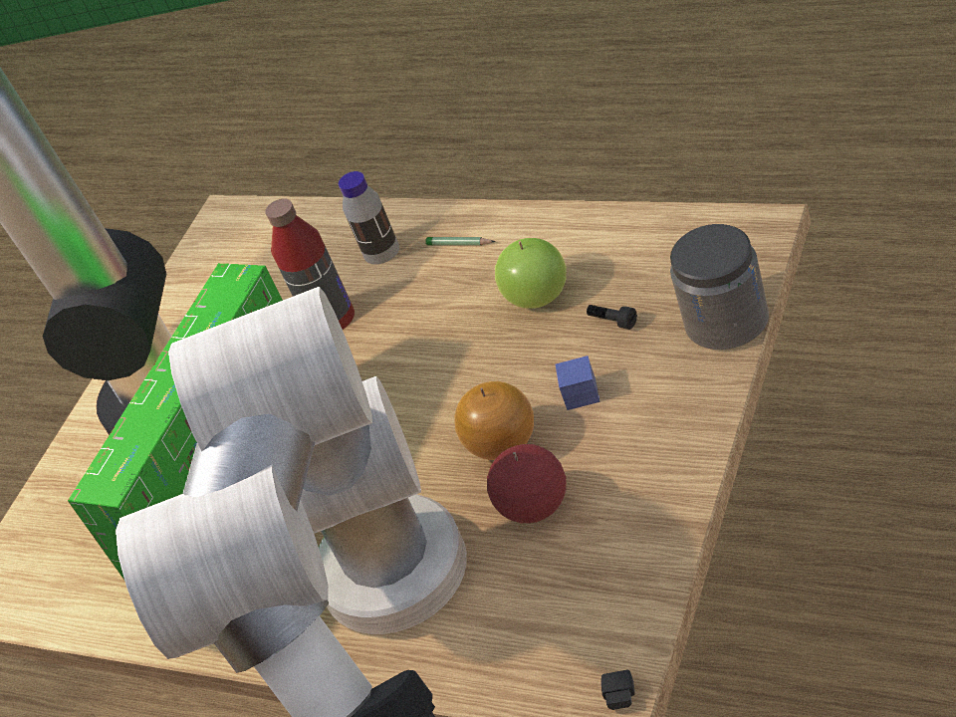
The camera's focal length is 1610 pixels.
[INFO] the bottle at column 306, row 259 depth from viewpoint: 1.71 m
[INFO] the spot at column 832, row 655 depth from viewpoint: 2.32 m
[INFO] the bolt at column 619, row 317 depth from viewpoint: 1.64 m
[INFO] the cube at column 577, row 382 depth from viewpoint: 1.57 m
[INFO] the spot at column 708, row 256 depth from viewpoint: 1.55 m
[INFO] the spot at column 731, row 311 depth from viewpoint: 1.55 m
